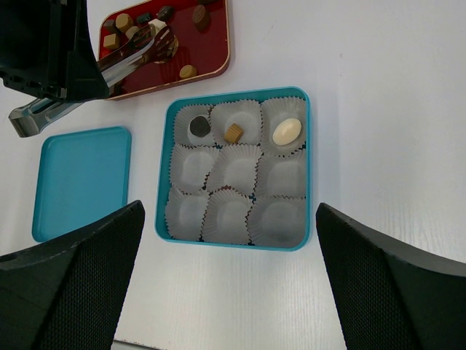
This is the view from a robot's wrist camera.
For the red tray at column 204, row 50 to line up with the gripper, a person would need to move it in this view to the right.
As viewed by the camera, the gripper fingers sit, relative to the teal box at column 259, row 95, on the left.
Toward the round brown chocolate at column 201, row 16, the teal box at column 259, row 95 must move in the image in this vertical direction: up.
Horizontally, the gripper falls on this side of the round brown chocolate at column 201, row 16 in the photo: right
